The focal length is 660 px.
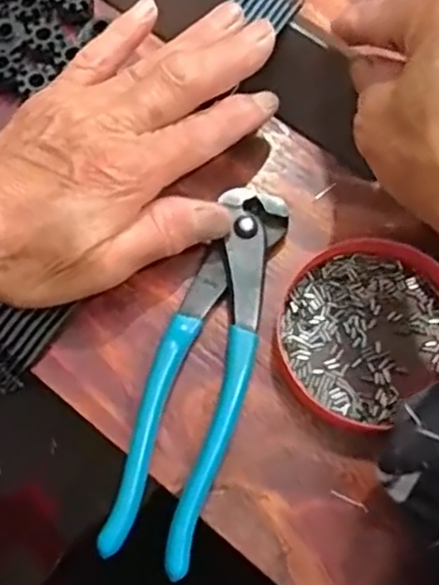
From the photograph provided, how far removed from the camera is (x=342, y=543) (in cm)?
26.4

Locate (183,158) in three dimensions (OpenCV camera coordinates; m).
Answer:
(-0.015, -0.055, 0.274)

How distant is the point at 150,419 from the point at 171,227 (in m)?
0.080

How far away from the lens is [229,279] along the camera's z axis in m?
0.291

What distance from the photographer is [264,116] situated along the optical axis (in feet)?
0.976

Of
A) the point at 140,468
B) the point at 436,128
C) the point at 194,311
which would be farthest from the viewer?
the point at 194,311

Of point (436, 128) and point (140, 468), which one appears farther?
point (140, 468)

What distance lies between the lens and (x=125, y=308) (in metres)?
0.292

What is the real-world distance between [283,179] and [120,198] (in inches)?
3.72

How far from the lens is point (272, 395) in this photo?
0.926ft

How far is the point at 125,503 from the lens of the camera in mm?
254

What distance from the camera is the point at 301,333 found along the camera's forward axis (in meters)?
0.289

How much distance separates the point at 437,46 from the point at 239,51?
0.323 ft

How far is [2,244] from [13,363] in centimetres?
5.6

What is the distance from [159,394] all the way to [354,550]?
0.329 feet

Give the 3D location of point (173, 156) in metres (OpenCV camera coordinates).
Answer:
(-0.019, -0.055, 0.270)

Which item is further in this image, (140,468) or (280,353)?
(280,353)

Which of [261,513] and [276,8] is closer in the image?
[261,513]

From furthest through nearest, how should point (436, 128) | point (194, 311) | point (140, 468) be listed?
point (194, 311), point (140, 468), point (436, 128)

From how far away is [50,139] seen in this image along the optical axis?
0.267m

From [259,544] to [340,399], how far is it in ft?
0.224

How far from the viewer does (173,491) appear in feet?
0.876

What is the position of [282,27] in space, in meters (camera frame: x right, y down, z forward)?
(0.028, -0.120, 0.307)
